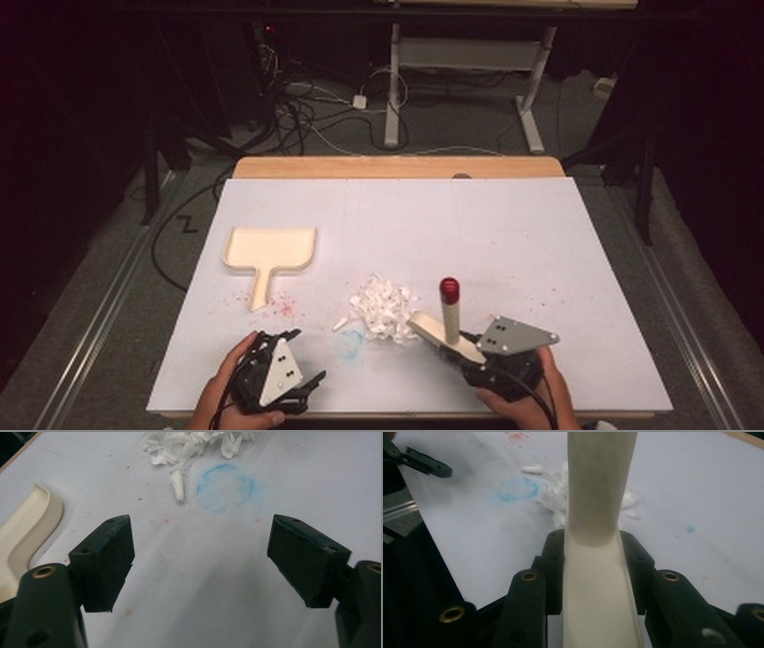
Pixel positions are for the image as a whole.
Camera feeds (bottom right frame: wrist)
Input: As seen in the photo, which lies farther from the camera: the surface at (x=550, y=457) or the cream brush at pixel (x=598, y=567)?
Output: surface at (x=550, y=457)
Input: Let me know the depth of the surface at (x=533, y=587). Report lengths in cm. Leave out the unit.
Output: 7
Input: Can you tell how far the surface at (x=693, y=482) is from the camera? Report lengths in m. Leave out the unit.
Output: 0.27
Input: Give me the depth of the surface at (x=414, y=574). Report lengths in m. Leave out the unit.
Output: 0.22
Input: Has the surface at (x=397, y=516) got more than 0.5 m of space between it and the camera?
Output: Yes
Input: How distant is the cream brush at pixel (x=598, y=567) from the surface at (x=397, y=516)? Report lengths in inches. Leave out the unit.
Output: 56
